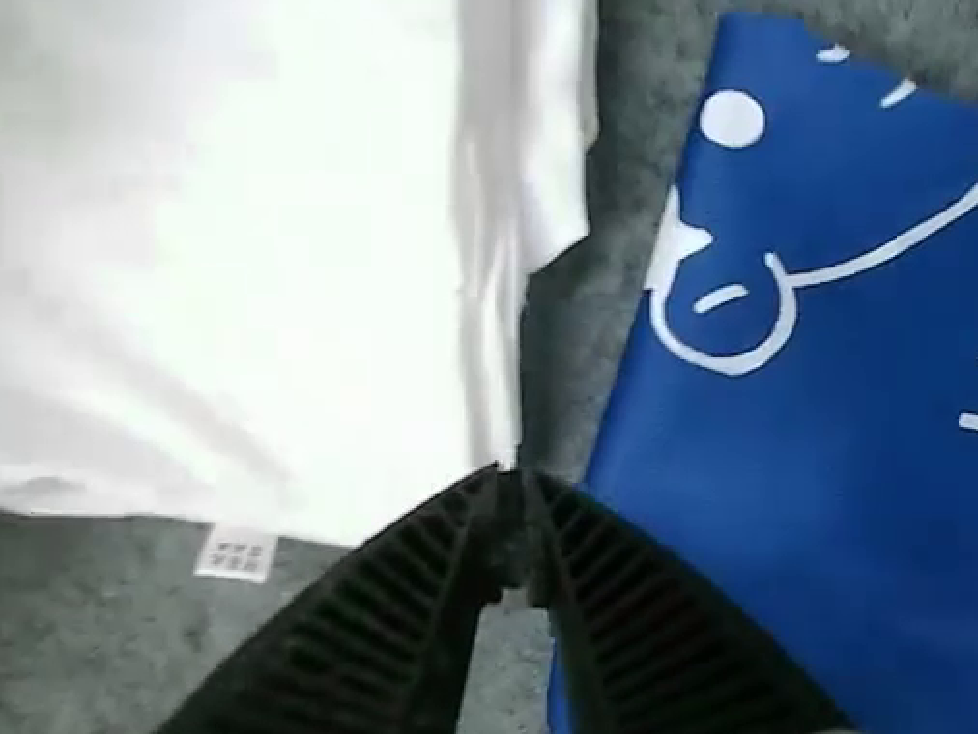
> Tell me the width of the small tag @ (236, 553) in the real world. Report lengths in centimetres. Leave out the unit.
1.7
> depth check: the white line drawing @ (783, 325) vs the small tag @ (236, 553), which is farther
small tag
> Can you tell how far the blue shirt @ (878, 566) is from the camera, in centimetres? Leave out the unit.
19.2
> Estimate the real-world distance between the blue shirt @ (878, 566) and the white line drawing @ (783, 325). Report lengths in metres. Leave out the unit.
0.060
